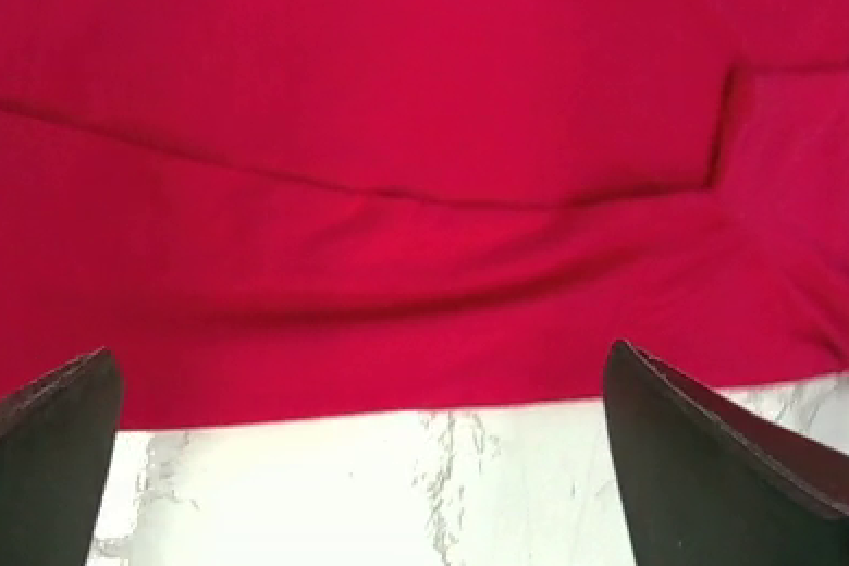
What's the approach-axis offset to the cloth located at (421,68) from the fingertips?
21.7 cm
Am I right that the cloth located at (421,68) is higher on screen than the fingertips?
Yes
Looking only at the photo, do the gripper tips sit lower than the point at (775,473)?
No
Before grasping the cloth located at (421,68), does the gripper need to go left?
No
